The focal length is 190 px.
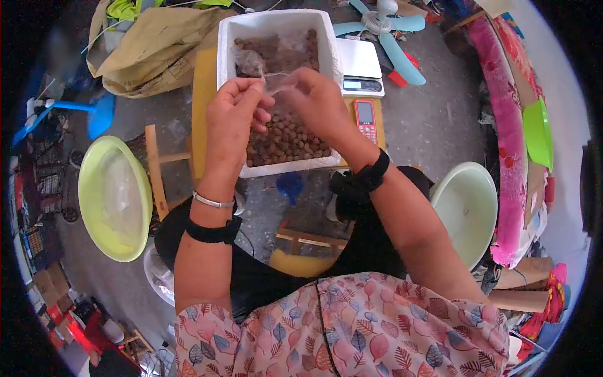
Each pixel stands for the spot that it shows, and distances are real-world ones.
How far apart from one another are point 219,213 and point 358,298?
0.245 m

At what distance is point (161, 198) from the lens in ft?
1.366

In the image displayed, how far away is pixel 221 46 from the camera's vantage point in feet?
0.820

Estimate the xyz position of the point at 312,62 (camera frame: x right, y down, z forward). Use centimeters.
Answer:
(2.1, -27.6, 35.5)

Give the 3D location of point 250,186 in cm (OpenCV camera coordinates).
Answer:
(-21.2, -1.1, 76.6)

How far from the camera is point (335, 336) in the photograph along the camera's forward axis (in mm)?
183

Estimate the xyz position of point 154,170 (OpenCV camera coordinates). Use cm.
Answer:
(-39.6, -5.0, 40.1)

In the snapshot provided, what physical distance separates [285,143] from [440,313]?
41.9 centimetres

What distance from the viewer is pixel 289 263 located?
0.474m

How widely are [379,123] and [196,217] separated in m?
0.473

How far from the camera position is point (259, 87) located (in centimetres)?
22.9

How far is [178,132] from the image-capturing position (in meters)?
0.683

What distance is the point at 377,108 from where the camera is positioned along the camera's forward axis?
466 mm

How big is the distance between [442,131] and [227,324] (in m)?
1.240

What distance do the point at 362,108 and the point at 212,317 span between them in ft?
1.810

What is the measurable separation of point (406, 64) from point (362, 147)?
67.7 cm

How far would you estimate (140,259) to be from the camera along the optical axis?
1.989ft

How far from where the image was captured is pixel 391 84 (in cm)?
77.4
